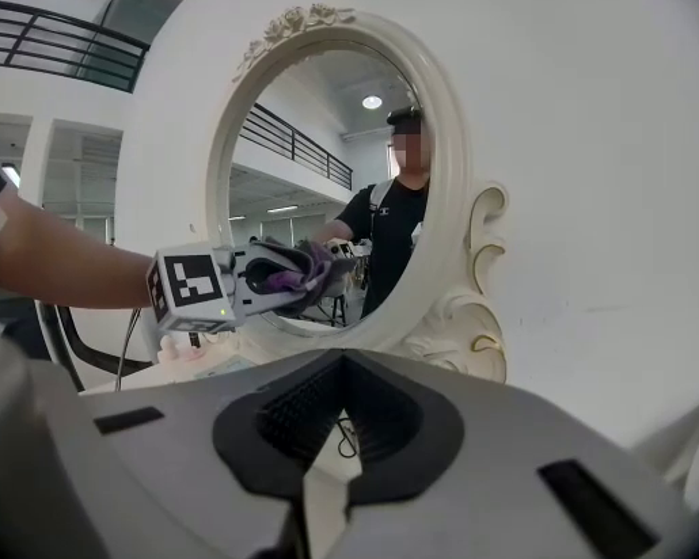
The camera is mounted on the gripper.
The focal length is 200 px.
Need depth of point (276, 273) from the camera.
Roughly 11 inches.
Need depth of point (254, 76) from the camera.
Roughly 11 inches.
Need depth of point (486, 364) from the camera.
Roughly 9 inches.
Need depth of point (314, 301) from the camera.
Roughly 12 inches.
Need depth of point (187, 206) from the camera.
Roughly 16 inches.
